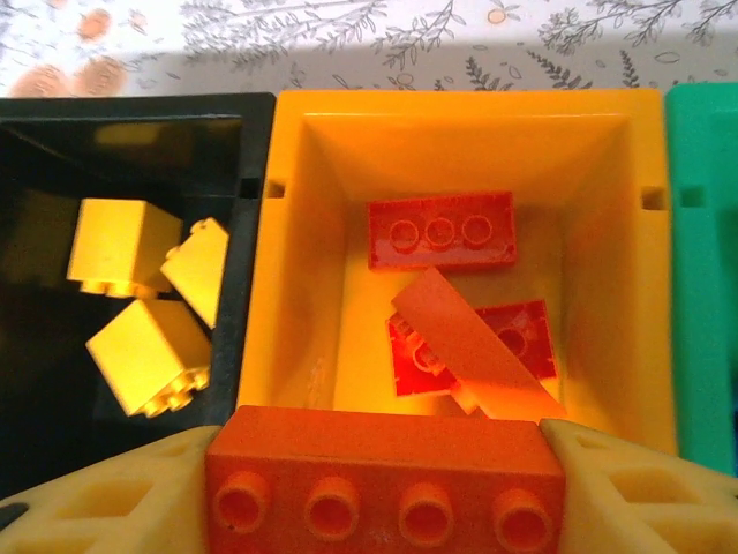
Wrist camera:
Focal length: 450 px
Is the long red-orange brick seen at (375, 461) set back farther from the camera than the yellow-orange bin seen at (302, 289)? no
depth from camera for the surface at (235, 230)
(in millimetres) 143
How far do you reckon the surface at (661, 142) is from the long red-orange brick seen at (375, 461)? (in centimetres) 12.0
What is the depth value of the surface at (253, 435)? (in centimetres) 7.8
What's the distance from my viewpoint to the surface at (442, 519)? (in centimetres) 7.0
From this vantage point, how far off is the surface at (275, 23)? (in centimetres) 24.8
